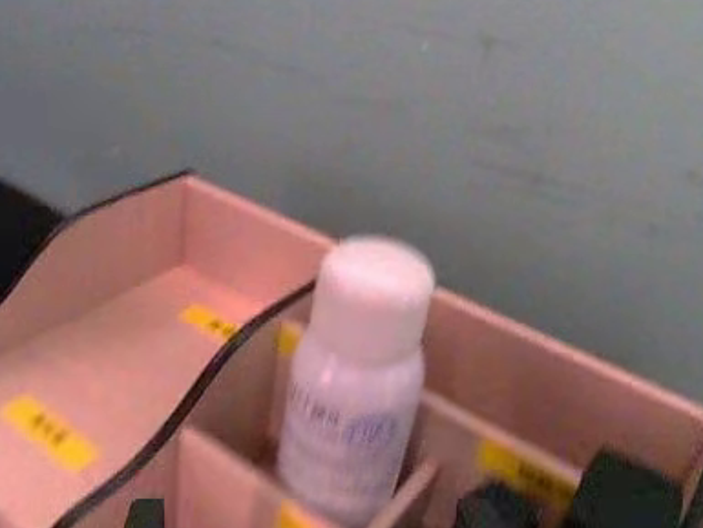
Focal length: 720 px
How far does the camera sit from point x=598, y=117, in centimeters?
=> 35.1
how far away is point x=123, y=293 from the camera in this shot
[centimeters]
=> 37.2
Checking: how far is point x=596, y=39 from point x=521, y=11, in centimeters?
=> 3.7
How far back from the lens is point x=596, y=39, in centimeters?
=> 33.8
What is the distance between the camera and point x=305, y=450, in centimeters?
=> 23.7
